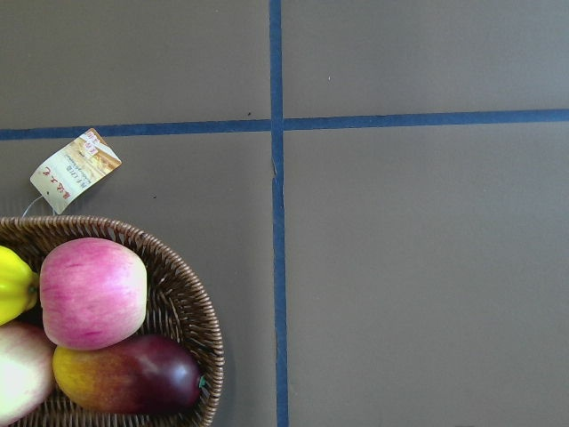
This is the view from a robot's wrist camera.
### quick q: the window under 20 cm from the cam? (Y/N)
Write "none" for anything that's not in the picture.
none

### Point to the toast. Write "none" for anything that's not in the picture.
none

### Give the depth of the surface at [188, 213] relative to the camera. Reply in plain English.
Depth: 36.1 cm.

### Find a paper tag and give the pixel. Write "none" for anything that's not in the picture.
[76, 170]

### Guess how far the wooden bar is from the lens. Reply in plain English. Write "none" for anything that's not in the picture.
none

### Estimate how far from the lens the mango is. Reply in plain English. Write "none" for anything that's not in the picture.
I'd estimate 30.3 cm.

